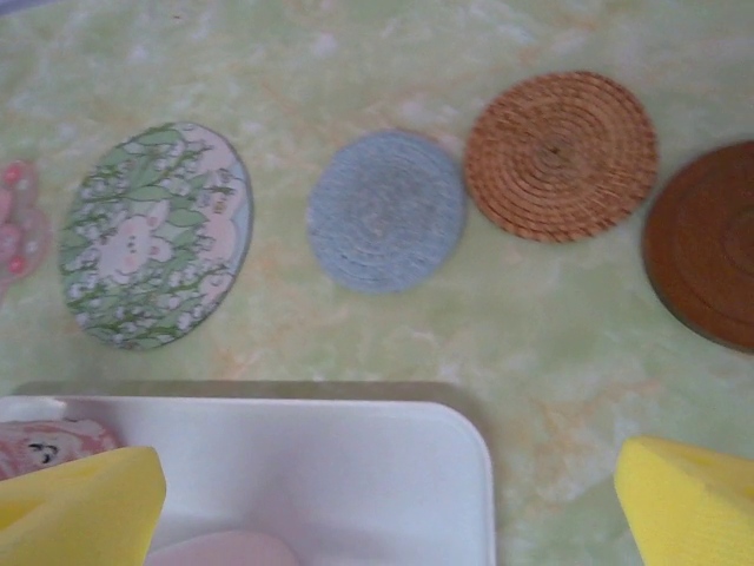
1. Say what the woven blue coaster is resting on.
The woven blue coaster is on a green marbled surface.
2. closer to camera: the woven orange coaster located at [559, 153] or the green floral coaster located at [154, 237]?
The woven orange coaster
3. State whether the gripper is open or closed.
Open
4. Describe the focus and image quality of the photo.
The image is slightly soft and grainy, with fine details a little blurred.
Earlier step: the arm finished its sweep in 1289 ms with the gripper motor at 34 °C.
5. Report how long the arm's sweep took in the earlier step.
The arm's sweep took 1289 ms.
